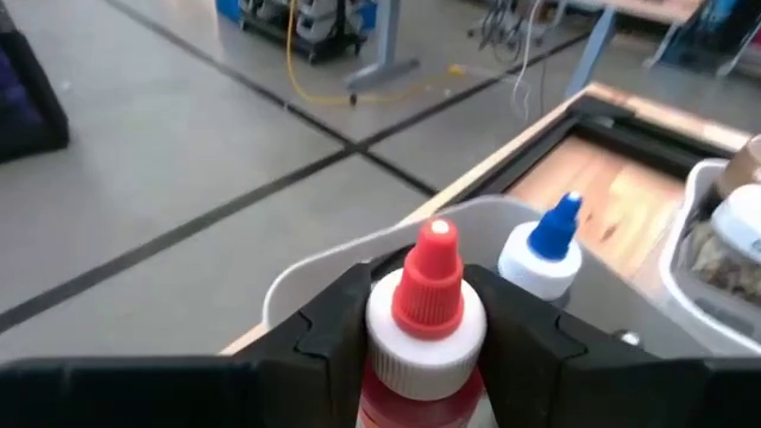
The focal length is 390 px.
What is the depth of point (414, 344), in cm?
8.1
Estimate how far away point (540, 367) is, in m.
0.064
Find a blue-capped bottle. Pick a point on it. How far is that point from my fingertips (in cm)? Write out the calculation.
Where the fingertips would meet: pixel (419, 284), depth ≈ 11.0 cm
Blue-capped bottle: pixel (540, 256), depth ≈ 13.4 cm
Forward = object depth − fingertip depth = 13.4 − 11.0 = 2.4 cm
Right of the fingertips ≈ 4.4 cm
Down from the fingertips ≈ -0.6 cm
Total distance = √(forward² + right² + down²) = √(2.4² + 4.4² + (-0.6)²) = 5.0 cm
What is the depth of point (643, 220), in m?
0.316
